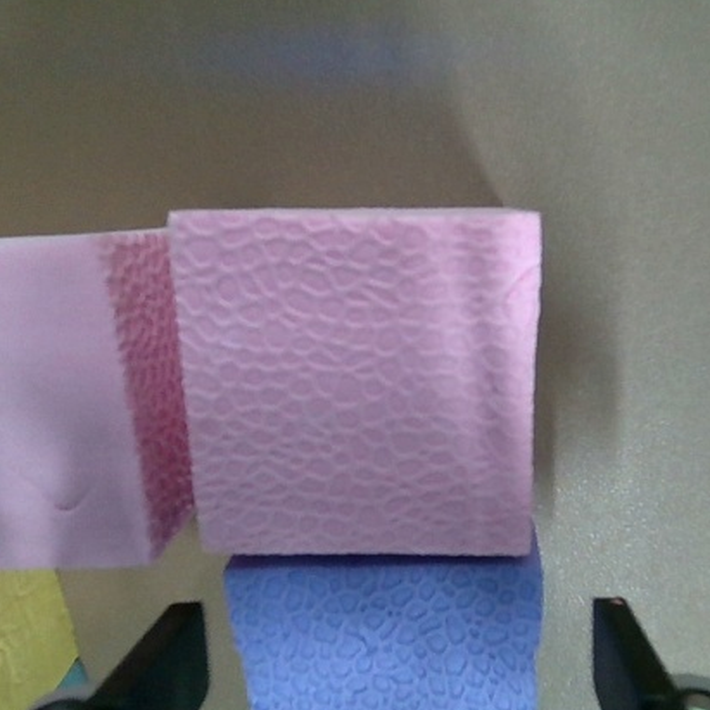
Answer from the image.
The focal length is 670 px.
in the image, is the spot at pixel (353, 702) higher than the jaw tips no
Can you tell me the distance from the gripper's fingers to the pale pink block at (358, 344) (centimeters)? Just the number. 8.3
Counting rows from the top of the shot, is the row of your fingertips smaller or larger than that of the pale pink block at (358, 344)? larger
